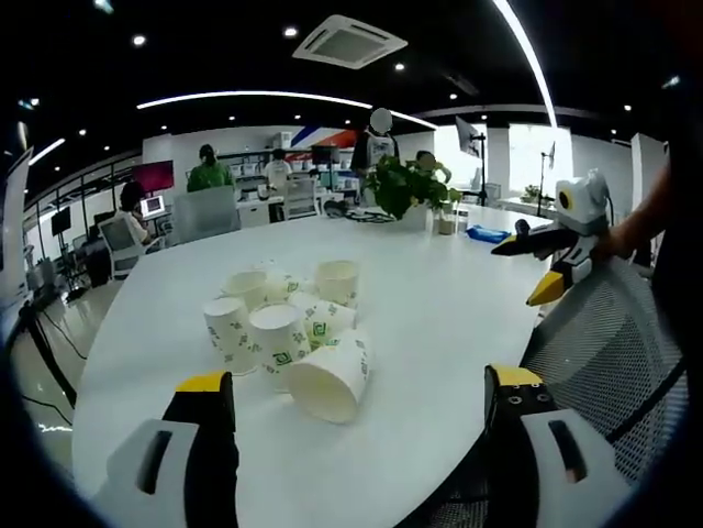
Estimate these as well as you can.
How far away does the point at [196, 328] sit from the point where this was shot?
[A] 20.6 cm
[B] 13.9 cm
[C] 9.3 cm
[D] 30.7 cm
D
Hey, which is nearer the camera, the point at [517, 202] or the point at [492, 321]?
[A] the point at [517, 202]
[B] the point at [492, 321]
B
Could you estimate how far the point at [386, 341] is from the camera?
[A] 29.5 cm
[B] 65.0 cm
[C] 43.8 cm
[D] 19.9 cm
A
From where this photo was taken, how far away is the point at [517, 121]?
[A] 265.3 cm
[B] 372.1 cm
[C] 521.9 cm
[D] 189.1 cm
B
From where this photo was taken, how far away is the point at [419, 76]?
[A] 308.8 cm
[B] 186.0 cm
A
